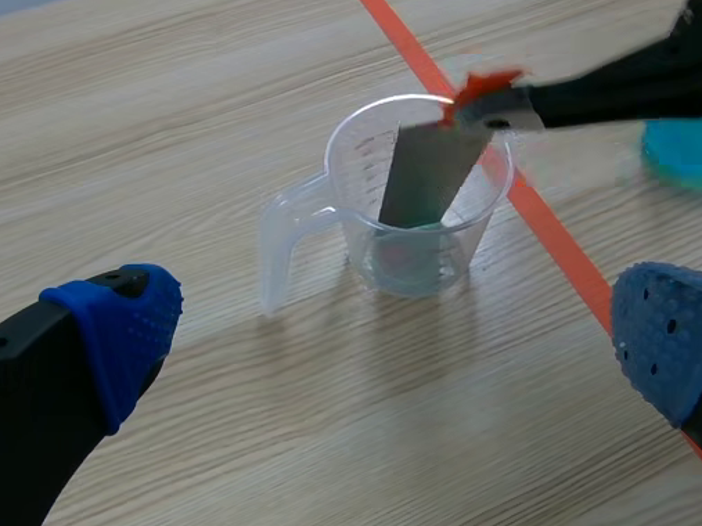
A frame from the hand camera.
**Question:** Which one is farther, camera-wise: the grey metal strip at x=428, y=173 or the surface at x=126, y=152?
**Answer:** the surface at x=126, y=152

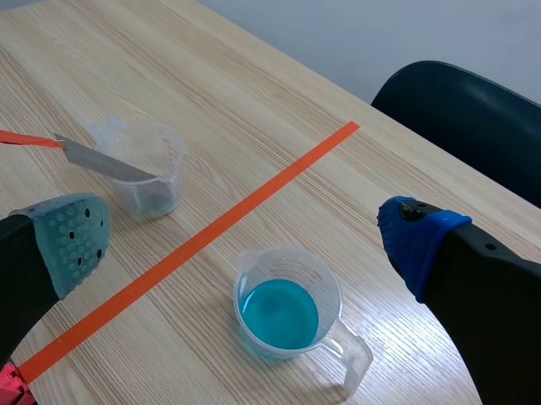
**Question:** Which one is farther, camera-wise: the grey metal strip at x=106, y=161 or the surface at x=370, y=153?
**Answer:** the surface at x=370, y=153

